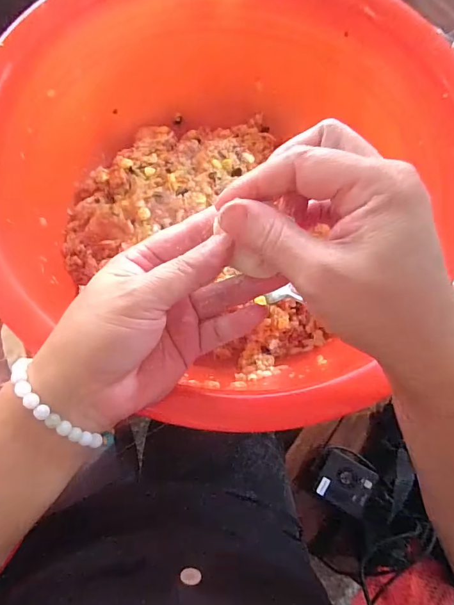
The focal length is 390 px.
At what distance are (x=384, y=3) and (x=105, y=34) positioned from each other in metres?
0.242

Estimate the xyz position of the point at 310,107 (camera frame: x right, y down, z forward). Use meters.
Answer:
(0.085, -0.207, 0.448)

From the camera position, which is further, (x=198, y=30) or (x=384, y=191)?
(x=198, y=30)

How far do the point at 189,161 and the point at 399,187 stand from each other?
26.0 cm

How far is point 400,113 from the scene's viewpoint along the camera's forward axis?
389 mm

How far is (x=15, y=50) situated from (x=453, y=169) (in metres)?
0.370

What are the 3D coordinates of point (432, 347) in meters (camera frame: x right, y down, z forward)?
(0.087, 0.020, 0.180)

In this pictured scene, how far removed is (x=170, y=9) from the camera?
0.380m

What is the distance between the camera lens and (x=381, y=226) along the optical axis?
17.1 cm

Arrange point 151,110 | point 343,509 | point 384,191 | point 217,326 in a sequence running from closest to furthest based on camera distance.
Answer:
point 384,191 < point 217,326 < point 151,110 < point 343,509

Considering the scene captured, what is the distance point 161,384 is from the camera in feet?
0.717

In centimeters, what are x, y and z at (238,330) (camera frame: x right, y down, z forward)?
(0.5, 1.7, 22.8)

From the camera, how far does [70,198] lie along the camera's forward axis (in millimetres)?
398

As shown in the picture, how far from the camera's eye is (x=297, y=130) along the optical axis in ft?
1.532

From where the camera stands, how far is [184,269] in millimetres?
195

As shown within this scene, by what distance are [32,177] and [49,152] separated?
1.45 inches

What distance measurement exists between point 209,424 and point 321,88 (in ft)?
1.200

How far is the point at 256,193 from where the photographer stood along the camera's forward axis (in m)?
0.195

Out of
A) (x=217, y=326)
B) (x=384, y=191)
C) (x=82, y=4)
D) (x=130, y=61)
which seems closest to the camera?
(x=384, y=191)

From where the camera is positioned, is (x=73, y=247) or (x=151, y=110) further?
(x=151, y=110)

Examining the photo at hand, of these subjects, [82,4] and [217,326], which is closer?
[217,326]

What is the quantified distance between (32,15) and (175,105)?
0.165m

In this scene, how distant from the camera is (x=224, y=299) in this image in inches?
9.44
